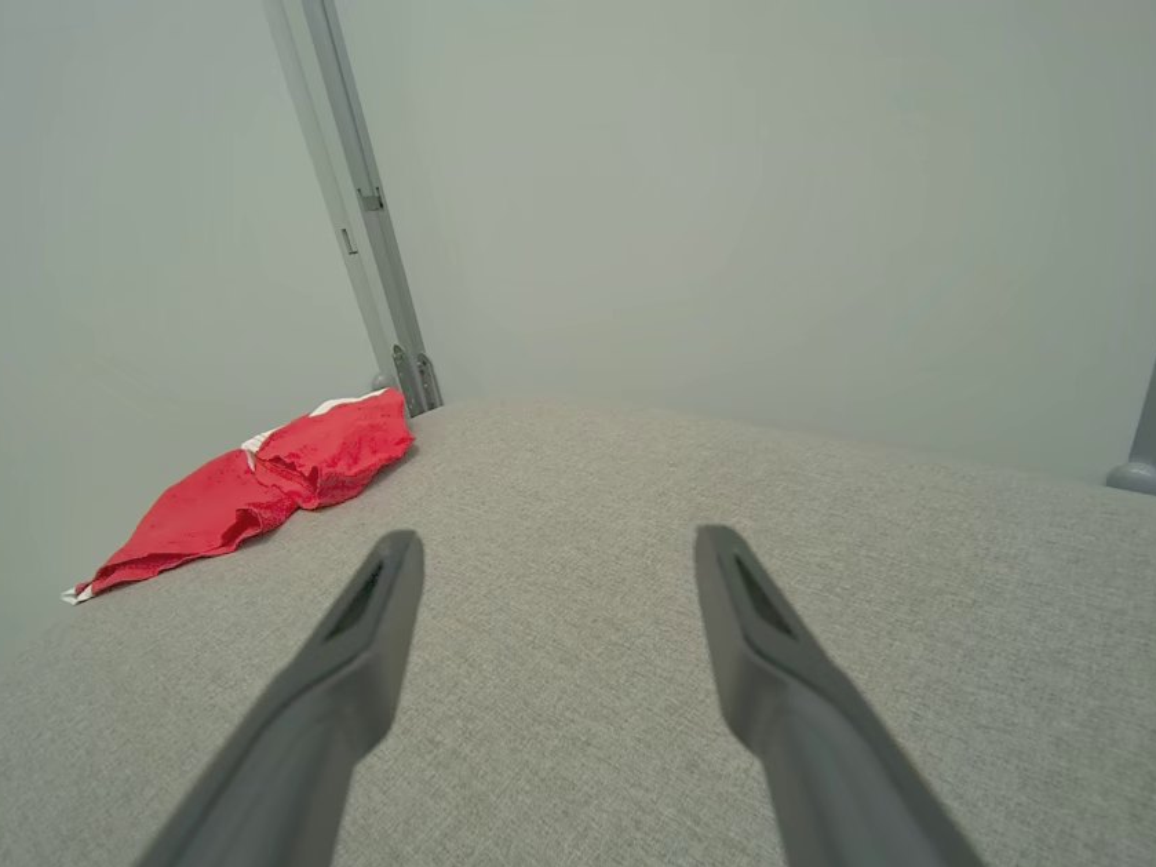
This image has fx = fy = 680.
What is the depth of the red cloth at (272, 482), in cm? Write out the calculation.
Physical span ≈ 23.0 cm
Edge pixels: (100, 566), (404, 419)
Apparent span = √((404 − 100)² + (566 − 419)²) = 338 px
Depth = focal length × physical span / apparent span = 680 × 23.0 / 338 = 46.3 cm
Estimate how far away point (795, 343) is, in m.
0.720
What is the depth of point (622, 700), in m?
0.263
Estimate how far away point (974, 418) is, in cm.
63.1
